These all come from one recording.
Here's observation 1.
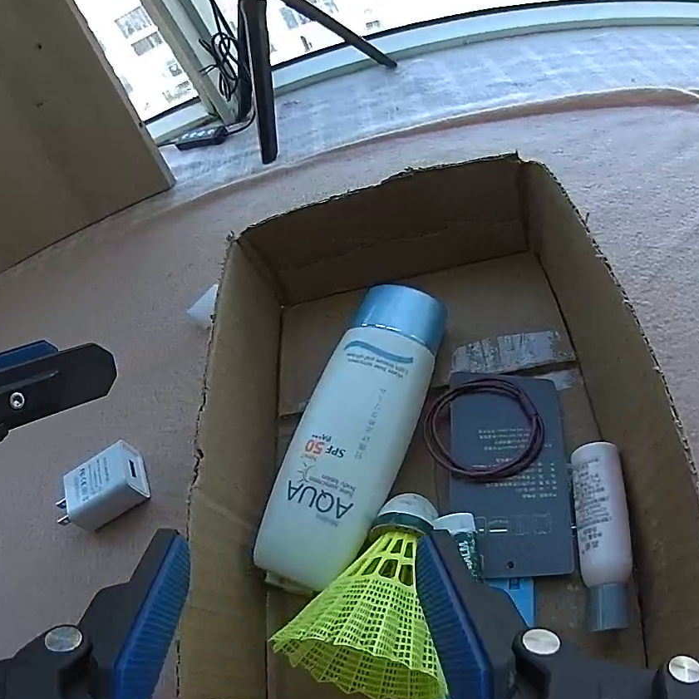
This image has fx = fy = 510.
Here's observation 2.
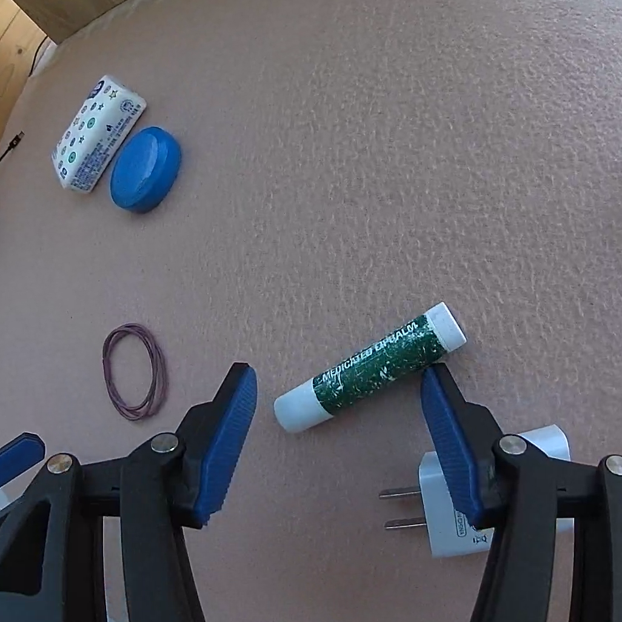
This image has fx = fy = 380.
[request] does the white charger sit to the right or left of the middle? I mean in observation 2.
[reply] right
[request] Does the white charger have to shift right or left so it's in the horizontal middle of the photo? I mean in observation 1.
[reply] right
